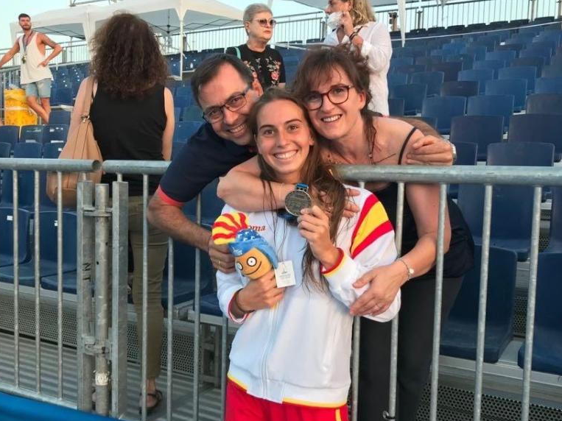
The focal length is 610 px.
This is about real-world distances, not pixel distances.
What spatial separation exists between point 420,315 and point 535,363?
63cm

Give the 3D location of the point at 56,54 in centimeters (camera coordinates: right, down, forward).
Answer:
(-336, -234, 924)

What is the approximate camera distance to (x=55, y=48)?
9415 millimetres

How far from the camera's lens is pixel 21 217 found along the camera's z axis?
12.8 feet

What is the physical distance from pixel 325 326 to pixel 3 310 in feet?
10.1

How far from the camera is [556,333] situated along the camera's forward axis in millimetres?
2501

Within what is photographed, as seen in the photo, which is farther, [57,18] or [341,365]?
[57,18]

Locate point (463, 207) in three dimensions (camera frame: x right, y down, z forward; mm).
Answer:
(1083, -15, 3572)

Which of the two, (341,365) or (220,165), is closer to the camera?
(341,365)

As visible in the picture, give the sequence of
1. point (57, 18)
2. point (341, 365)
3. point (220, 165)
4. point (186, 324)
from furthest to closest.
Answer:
point (57, 18) > point (186, 324) > point (220, 165) > point (341, 365)

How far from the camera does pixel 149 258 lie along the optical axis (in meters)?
2.74

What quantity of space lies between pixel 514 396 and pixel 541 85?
225 inches

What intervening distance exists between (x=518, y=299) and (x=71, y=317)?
2.55m

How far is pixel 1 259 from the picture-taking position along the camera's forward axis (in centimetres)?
419

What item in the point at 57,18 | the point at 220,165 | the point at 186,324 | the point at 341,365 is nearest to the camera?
the point at 341,365

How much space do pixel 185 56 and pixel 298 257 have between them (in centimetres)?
1669

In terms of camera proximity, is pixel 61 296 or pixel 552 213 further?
pixel 552 213

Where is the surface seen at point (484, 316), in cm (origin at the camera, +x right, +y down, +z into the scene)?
(59, 31, 175)

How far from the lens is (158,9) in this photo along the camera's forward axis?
15.5 meters

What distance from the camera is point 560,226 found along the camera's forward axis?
3186 millimetres

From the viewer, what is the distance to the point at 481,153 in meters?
5.23

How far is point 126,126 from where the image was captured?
9.39 feet

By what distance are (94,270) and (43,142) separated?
18.9 feet
